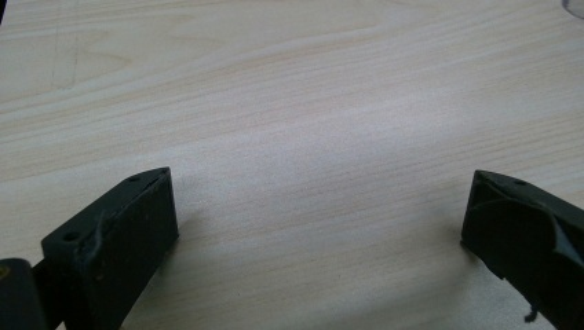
the spot at (283, 21) depth from viewpoint ... 14.4 cm
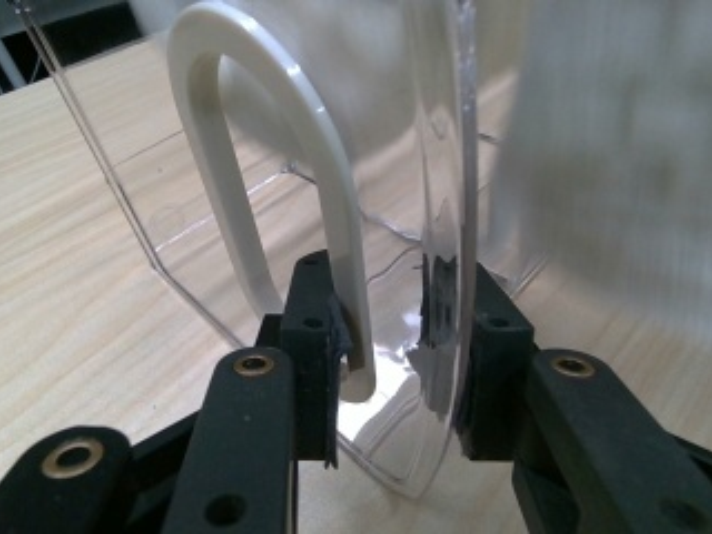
the spot at (330, 205) depth from viewpoint ... 8.4 cm
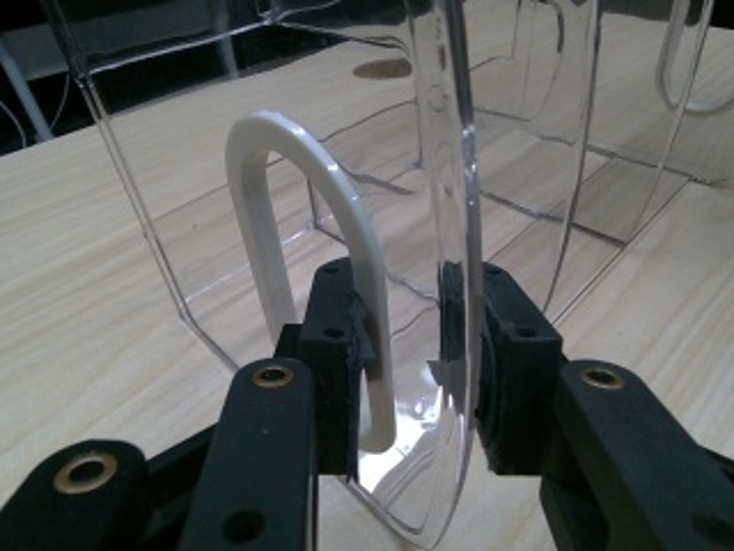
the spot at (347, 340) depth from viewpoint ... 7.7 cm
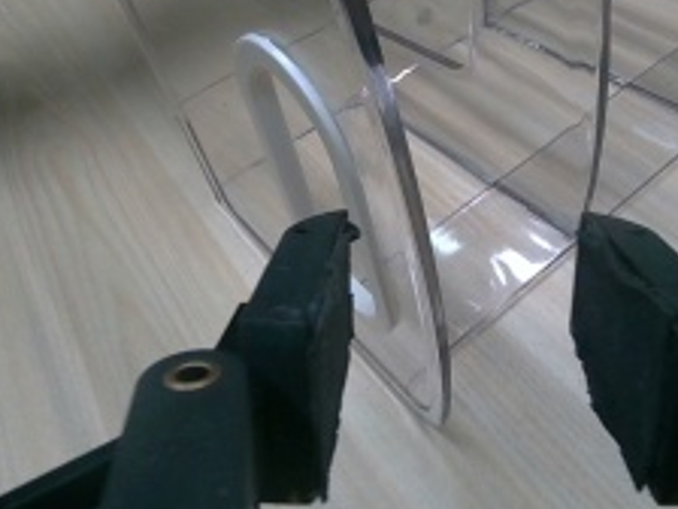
the spot at (425, 362) depth from viewpoint ... 19.8 cm
